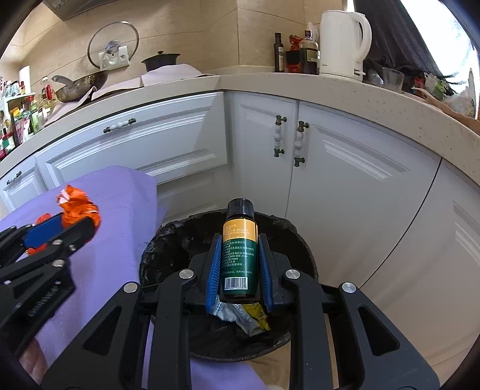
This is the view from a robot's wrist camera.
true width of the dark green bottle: 0.8 inches.
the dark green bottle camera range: 3.9 inches.
